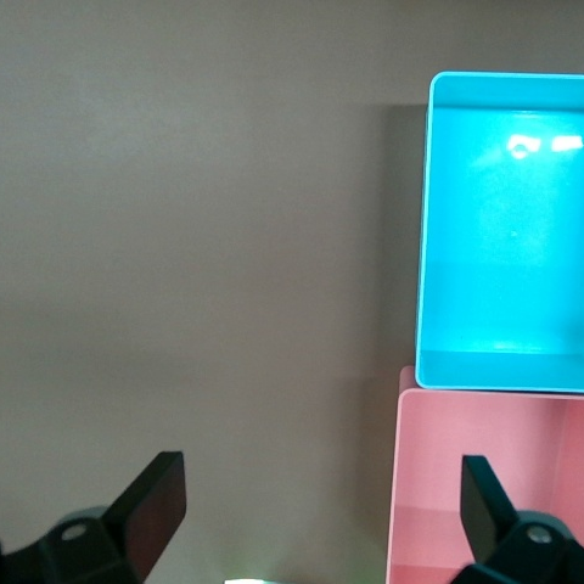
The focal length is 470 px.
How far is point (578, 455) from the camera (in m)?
0.576
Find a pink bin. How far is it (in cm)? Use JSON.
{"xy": [545, 444], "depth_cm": 61.9}
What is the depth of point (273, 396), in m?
0.619
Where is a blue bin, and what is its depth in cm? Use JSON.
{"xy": [548, 167], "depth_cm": 54.9}
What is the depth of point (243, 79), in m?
0.537
